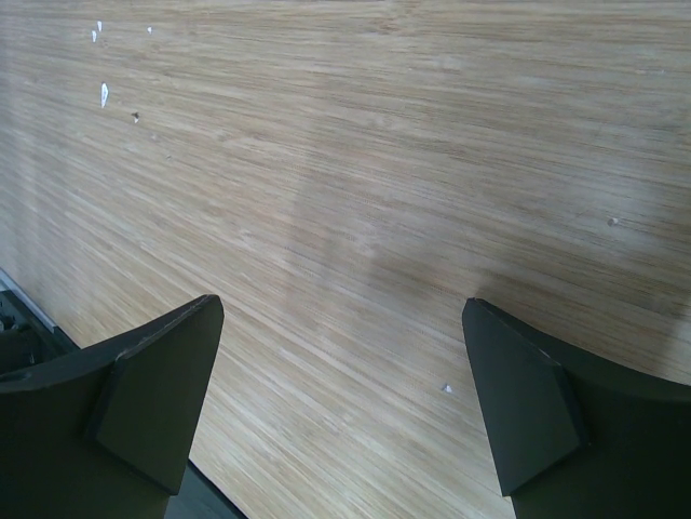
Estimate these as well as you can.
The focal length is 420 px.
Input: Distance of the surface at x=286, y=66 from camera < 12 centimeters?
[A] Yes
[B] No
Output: [B]
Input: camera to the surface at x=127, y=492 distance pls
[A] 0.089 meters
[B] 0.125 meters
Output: [A]
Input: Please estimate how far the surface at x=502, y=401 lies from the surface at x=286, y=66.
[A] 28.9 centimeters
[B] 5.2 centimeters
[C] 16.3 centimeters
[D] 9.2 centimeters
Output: [C]
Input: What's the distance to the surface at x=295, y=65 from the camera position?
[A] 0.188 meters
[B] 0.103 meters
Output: [A]
